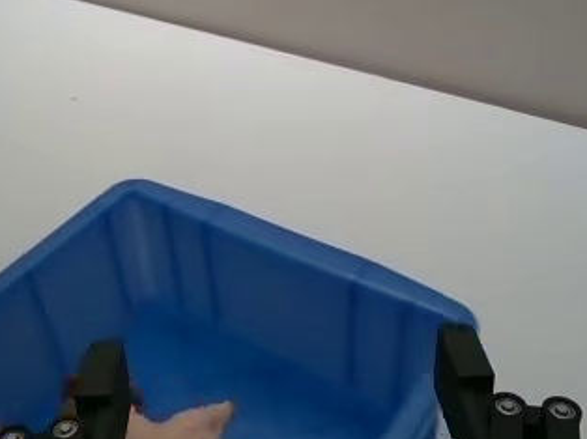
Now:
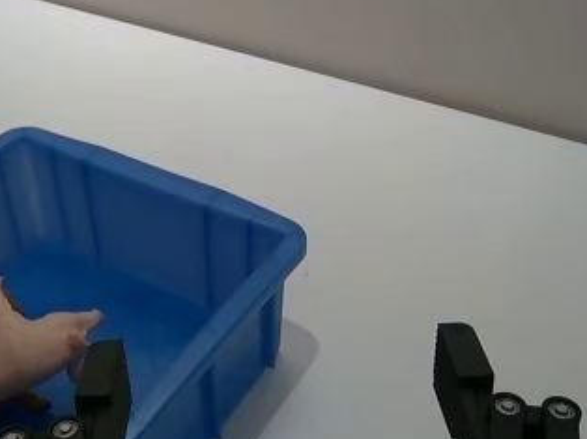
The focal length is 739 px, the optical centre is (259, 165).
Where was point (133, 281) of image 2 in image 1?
[258, 351]
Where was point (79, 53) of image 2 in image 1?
[173, 74]
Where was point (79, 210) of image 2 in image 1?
[197, 272]
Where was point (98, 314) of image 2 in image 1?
[229, 406]
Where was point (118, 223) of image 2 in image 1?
[243, 289]
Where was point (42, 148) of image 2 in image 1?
[154, 203]
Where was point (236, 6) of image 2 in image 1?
[343, 19]
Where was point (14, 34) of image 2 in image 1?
[103, 53]
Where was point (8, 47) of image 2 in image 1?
[98, 69]
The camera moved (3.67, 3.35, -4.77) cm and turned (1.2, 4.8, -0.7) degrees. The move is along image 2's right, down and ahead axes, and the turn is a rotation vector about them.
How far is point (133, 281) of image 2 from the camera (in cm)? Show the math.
In image 1: (258, 351)
Lens distortion: small
With the camera's turn undone = (258, 351) rotated by (-1.2, -4.8, 0.7) degrees = (193, 368)
Shift in y = 368 − 281 = 87 px
Pixels from centre = 368 − 165 = 203 px
Depth = (focal length × move down − pixels from centre × move ahead) ÷ shift = (739 × 3.35 − 203 × (-4.77)) ÷ 87 = (2475.65 − (-968.31)) ÷ 87 = 3443.96 ÷ 87 = 39.6 cm
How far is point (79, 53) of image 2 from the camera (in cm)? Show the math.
In image 1: (173, 74)
Lens distortion: small
With the camera's turn undone = (173, 74) rotated by (-1.2, -4.8, 0.7) degrees = (111, 87)
Shift in y = 87 − 53 = 34 px
Pixels from centre = 87 − 165 = -78 px
Depth = (focal length × move down − pixels from centre × move ahead) ÷ shift = (739 × 3.35 − (-78) × (-4.77)) ÷ 34 = (2475.65 − 372.06) ÷ 34 = 2103.59 ÷ 34 = 61.9 cm
